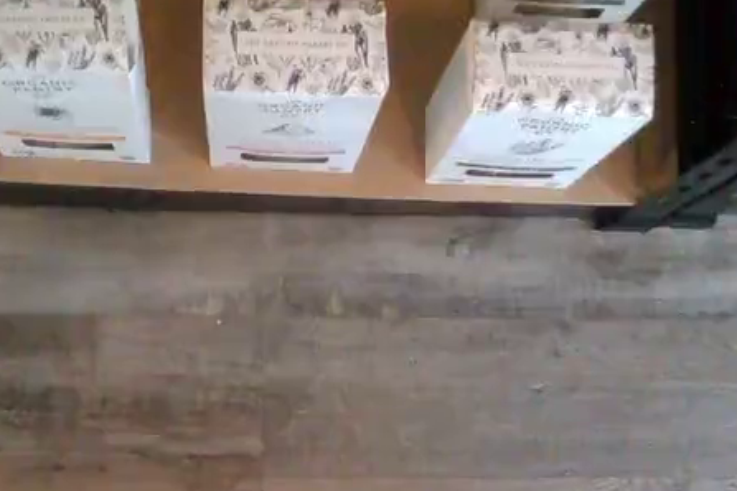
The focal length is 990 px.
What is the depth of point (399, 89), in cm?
83.8
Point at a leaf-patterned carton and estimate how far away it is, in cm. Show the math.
Location: (297, 74)
Edges: (202, 81), (389, 87)
Size in the image = √((389 − 202)² + (87 − 81)²) = 187 px
True size ≈ 12.1 cm
Distance from the camera = focal length × true size / size in the image = 990 × 12.1 / 187 = 64.1 cm
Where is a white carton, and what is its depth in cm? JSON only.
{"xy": [535, 99], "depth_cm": 65.0}
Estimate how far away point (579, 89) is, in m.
0.652
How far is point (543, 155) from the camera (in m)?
0.741
